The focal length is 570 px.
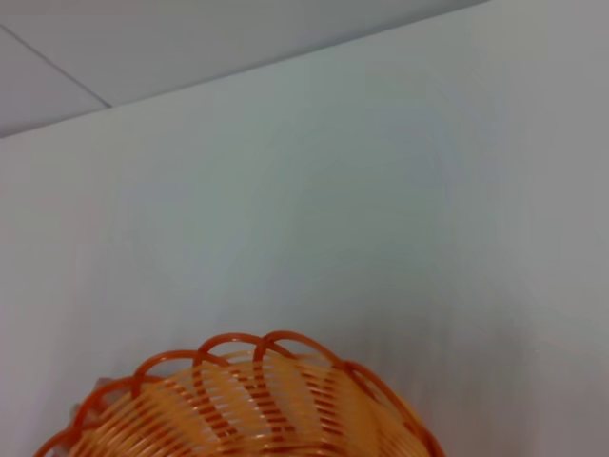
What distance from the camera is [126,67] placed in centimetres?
44.1

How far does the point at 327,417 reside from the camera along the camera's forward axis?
0.848 ft

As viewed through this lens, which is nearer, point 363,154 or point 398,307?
point 398,307

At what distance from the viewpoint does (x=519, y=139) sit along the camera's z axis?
284mm

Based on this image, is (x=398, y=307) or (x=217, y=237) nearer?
(x=398, y=307)

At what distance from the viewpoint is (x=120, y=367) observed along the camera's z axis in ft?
1.197

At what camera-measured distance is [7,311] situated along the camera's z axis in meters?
0.457

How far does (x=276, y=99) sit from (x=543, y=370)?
0.804ft

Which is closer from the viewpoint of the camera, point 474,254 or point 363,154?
point 474,254

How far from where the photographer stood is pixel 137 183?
43.8 cm

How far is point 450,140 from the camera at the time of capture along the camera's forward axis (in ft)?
1.001

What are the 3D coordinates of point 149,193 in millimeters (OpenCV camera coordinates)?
(-118, -26, 424)

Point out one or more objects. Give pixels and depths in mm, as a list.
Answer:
- white table (381, 190): 315 mm

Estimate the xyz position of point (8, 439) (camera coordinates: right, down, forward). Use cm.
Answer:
(-20.5, 14.2, 39.3)

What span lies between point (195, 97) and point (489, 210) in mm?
259

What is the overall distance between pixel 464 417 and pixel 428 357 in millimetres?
30

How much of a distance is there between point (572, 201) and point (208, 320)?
0.677ft

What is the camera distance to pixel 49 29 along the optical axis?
1.352 ft
